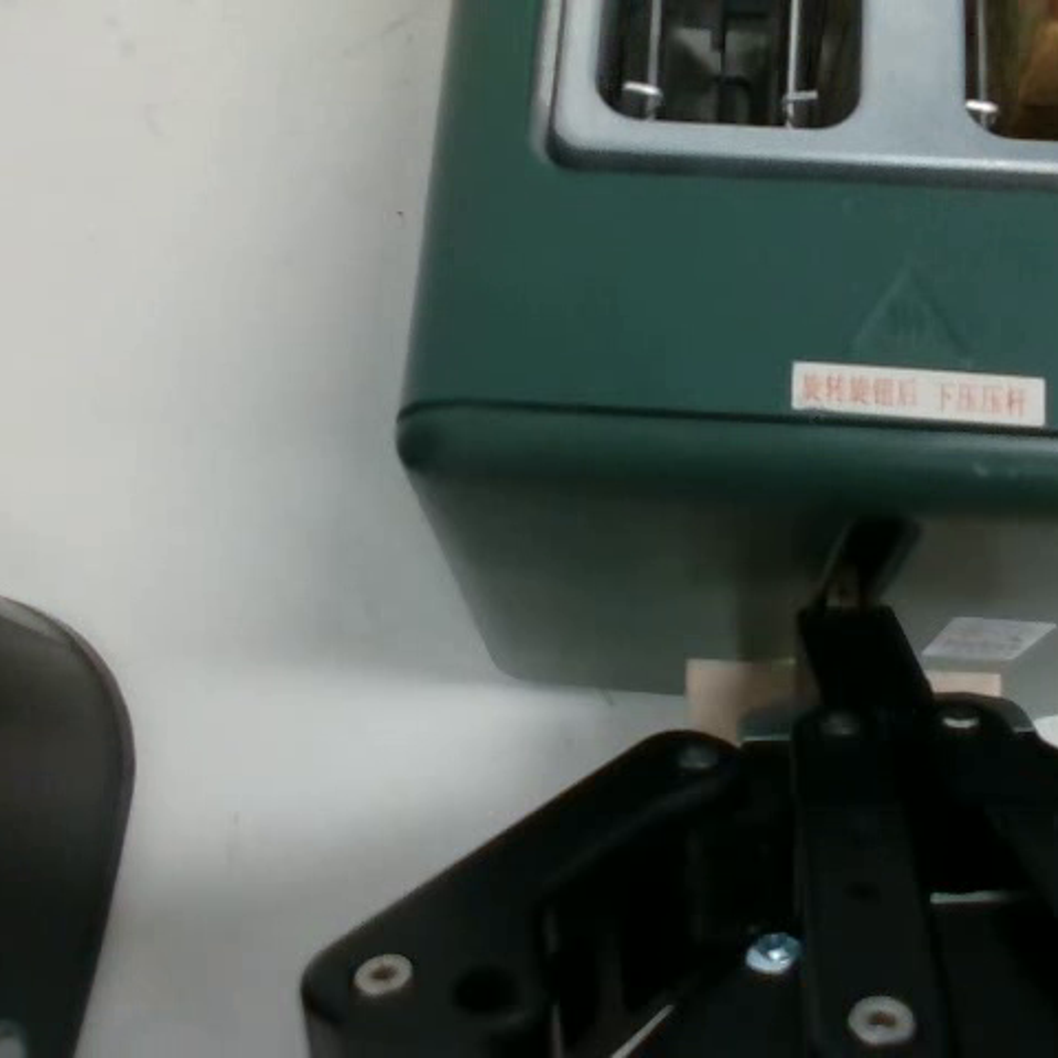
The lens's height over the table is 0.309 m.
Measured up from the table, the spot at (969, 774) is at 0.169 m.
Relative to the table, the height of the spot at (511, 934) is 0.189 m.
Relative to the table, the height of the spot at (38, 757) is 0.048 m.
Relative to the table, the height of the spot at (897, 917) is 0.198 m.
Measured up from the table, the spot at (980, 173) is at 0.161 m.
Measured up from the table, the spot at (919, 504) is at 0.153 m.
